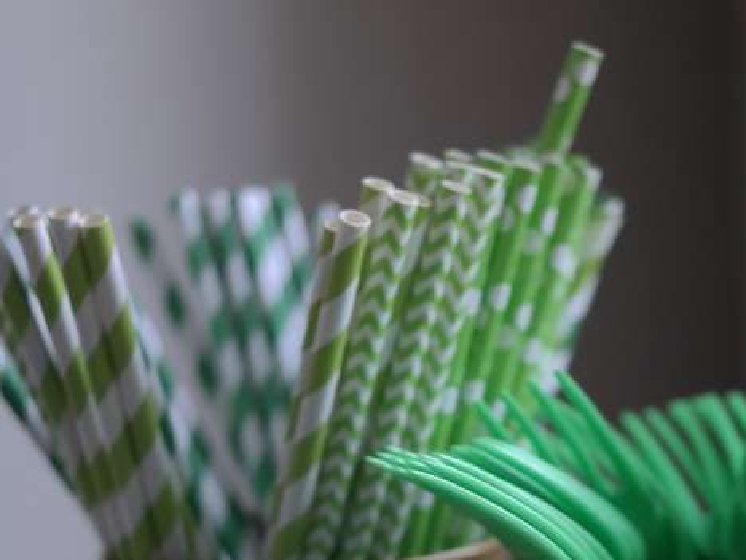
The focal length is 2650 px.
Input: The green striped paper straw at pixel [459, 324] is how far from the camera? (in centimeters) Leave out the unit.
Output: 62.1
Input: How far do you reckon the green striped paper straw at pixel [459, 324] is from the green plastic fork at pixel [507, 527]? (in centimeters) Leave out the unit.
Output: 7.9
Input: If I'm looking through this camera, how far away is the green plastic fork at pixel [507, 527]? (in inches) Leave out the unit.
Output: 22.1
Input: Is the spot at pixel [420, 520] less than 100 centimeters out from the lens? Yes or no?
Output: Yes.
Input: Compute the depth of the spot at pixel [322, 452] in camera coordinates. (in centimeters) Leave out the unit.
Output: 61.5
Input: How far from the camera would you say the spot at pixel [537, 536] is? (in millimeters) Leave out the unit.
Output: 560
